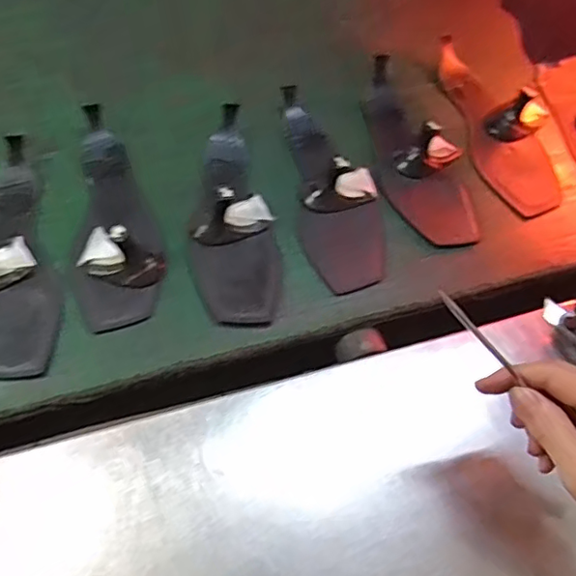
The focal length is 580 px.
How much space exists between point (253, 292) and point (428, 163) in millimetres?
227

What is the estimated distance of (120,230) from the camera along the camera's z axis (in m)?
0.489

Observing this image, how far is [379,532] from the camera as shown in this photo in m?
0.413

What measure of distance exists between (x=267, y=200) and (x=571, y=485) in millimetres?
362

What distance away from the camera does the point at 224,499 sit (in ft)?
1.354

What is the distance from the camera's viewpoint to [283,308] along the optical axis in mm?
514

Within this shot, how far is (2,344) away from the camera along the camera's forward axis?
0.470 metres

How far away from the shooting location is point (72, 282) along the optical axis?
512 millimetres

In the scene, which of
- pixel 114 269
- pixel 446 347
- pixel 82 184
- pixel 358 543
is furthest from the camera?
pixel 82 184

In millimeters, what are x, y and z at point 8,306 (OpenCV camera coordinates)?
(-235, 16, 490)

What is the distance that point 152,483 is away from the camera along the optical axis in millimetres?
416

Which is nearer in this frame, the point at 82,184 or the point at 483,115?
the point at 82,184

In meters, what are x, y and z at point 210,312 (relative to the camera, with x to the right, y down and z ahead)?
(-0.067, 0.021, 0.503)

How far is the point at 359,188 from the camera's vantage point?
57.7cm

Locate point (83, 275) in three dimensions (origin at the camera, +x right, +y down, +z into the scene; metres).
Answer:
(-0.181, -0.011, 0.516)

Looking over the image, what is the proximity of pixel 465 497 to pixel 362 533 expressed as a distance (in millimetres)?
86

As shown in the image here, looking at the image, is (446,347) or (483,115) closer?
(446,347)

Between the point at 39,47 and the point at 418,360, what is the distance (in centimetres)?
55.1

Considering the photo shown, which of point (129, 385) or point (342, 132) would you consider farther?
point (342, 132)

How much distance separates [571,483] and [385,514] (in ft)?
0.440

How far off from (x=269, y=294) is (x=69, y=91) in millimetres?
333

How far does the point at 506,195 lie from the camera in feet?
1.919

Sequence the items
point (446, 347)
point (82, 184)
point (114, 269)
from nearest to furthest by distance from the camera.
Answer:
point (446, 347) → point (114, 269) → point (82, 184)
